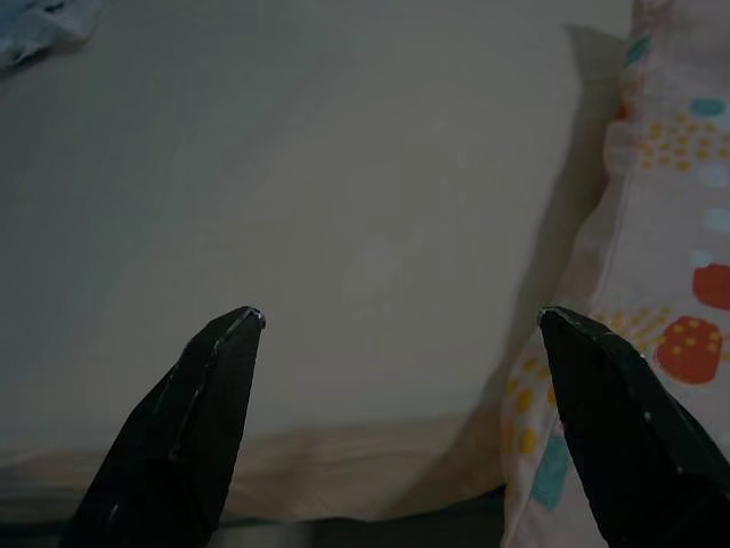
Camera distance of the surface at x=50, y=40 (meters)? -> 0.72 meters
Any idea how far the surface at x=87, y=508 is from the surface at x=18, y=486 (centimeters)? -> 44 centimeters
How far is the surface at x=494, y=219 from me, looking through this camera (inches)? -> 17 inches
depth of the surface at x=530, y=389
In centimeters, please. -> 28 centimeters
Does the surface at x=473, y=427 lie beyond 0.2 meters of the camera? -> yes
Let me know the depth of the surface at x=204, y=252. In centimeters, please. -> 45 centimeters
